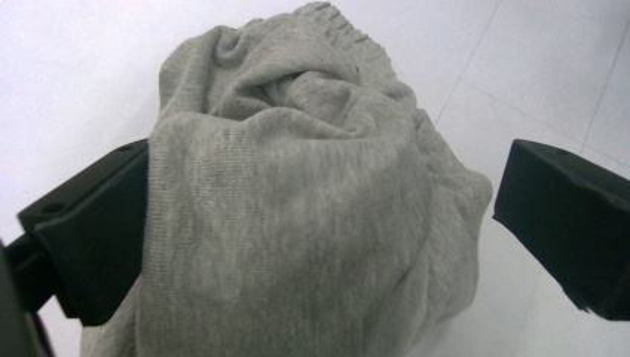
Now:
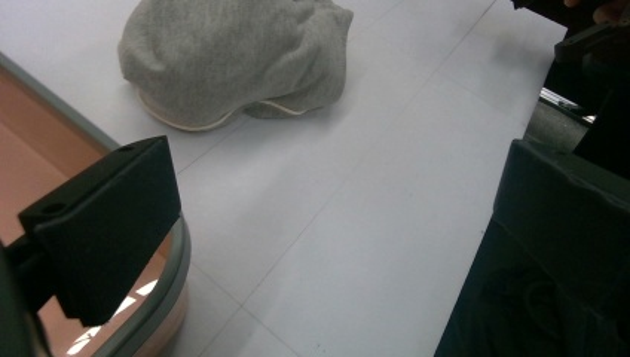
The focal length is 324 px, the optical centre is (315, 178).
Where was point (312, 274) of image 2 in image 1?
out of view
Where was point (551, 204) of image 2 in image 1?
on the gripper
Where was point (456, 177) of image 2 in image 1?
out of view
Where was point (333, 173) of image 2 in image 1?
out of view
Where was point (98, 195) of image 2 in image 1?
on the gripper
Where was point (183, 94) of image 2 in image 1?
out of view
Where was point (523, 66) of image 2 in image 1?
out of view
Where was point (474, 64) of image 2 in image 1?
out of view
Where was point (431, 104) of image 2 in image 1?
hidden
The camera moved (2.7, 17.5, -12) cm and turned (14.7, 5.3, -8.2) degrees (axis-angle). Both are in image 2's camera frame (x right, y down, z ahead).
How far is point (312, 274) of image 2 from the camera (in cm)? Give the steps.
Match in image 1: out of view, so can't triangulate
Depth ~ 20.5 cm
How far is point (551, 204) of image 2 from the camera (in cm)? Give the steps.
Match in image 1: it moves with the camera, so can't triangulate
Depth ~ 7.3 cm
